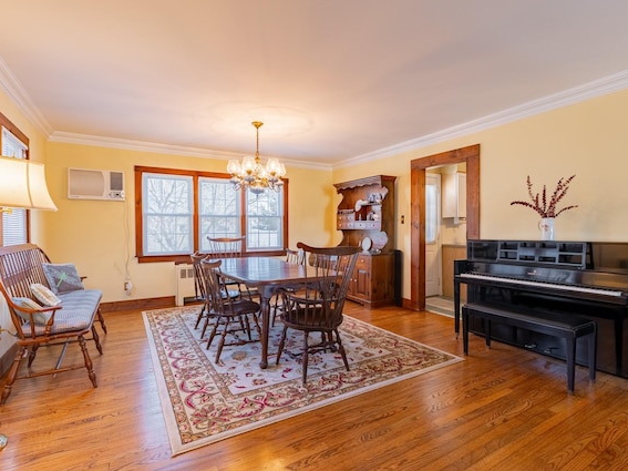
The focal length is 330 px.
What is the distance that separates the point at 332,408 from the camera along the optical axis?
2.18m

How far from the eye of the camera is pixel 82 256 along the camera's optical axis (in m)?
4.62

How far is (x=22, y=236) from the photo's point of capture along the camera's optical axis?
3.55 metres

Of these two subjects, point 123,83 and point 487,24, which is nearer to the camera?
point 487,24

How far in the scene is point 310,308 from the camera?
3.04m

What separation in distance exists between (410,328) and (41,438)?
11.1 ft

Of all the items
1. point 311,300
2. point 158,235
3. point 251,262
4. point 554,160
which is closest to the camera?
point 311,300

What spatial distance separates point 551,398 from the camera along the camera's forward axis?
7.55 ft

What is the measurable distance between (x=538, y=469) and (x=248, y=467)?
1445 mm

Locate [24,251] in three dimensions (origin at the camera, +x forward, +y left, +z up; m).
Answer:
(2.98, 2.60, -0.14)

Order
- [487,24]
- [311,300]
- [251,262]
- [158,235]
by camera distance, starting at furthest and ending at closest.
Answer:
[158,235]
[251,262]
[311,300]
[487,24]

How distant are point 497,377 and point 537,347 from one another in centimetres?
69

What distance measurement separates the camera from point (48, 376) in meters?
2.64

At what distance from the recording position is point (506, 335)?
10.8 feet

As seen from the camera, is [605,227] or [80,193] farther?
[80,193]

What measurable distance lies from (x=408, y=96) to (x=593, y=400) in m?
2.83

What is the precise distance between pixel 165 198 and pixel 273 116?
8.22 ft

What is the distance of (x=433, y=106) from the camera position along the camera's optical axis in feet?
11.3

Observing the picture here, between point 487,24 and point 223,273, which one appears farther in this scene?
point 223,273

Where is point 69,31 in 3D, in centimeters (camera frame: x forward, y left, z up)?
(216, 159, 132)

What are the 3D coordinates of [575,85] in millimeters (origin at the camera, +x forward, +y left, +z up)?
(2960, -2352, 1345)

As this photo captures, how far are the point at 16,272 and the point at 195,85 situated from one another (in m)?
2.13

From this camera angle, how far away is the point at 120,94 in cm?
315
